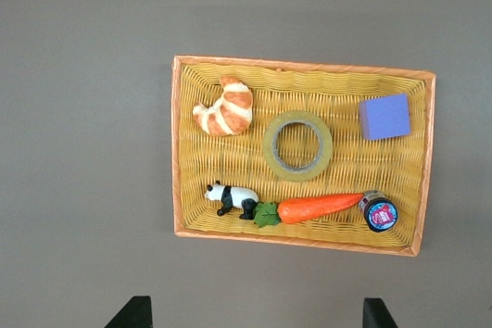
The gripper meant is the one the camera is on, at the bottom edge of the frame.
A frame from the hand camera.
- finger-to-tape at (307, 172) gap (inches): 16.4
- in-plane offset from the tool axis to the toy panda at (233, 197) (inches; count right and up as positive): [-2.7, +0.0]
- sideways move to the croissant at (228, 117) (inches; positive means right): -2.8
